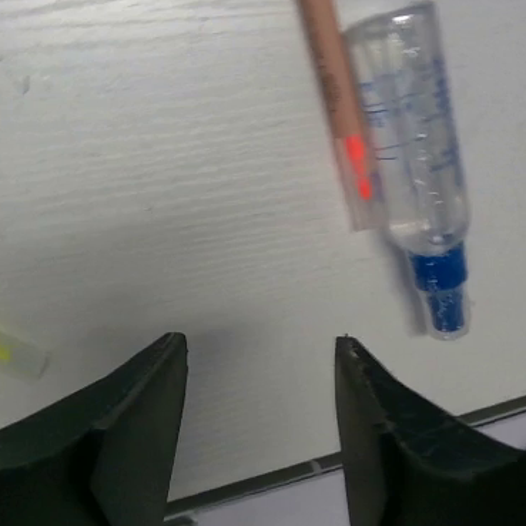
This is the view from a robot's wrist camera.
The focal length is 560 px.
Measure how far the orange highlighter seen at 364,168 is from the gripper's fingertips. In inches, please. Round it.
The orange highlighter seen at 364,168 lies roughly 4 inches from the fingertips.
